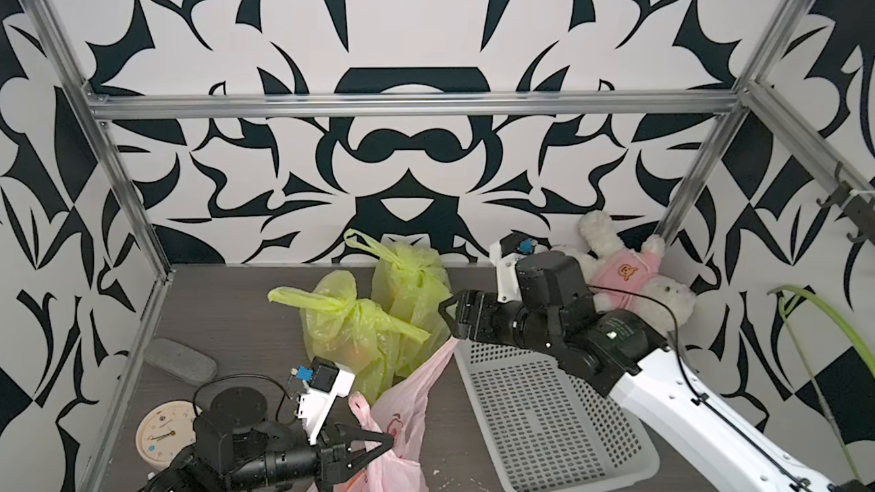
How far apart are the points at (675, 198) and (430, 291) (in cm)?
61.1
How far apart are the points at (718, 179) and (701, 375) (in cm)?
40.5
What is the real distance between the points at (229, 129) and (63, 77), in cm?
28.4
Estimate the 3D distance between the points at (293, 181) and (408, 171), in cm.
24.8
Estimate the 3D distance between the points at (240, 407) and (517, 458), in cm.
58.3
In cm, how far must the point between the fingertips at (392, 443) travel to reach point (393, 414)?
18.4
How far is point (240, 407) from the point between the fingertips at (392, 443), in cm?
20.3
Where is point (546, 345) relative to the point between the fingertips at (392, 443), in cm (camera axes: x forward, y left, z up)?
-4.4, -17.5, 12.2
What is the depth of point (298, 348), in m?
1.050
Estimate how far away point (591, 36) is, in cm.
87.0
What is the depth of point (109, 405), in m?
1.044
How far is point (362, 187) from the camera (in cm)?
111.6
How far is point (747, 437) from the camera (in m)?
0.451
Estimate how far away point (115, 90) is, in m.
0.944
